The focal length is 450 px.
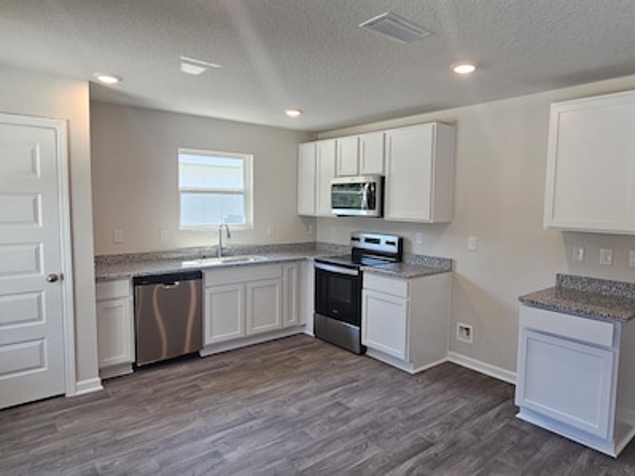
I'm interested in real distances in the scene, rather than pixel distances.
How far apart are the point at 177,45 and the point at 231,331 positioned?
2.72m

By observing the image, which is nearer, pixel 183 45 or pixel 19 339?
pixel 183 45

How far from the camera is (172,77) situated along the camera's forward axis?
3098 mm

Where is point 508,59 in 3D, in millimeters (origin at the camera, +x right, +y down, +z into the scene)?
(1088, -1014, 2544)

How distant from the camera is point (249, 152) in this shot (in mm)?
4950

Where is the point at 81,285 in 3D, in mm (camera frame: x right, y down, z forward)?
(-1706, 347, 3356)

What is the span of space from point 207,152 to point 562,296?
11.5 feet

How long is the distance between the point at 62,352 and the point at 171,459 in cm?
131

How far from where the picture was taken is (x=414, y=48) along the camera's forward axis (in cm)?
240

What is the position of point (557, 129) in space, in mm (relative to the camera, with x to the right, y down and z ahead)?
(1587, -714, 2939)

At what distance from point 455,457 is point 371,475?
53 centimetres

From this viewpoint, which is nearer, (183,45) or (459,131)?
(183,45)

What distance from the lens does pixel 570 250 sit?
321 cm

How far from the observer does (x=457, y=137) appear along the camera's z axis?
12.8 ft

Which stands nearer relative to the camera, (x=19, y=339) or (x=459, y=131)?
(x=19, y=339)

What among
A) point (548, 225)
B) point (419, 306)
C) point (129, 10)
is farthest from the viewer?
point (419, 306)

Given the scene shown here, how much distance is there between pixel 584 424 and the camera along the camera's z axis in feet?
8.76

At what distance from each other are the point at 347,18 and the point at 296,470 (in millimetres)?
2322

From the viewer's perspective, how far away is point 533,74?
2818 mm

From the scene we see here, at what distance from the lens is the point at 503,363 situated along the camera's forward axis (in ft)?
12.1

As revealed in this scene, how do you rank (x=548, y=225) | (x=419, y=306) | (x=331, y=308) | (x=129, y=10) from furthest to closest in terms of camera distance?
(x=331, y=308)
(x=419, y=306)
(x=548, y=225)
(x=129, y=10)

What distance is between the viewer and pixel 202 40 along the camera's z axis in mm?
2379

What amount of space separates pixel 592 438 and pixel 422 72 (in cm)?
247
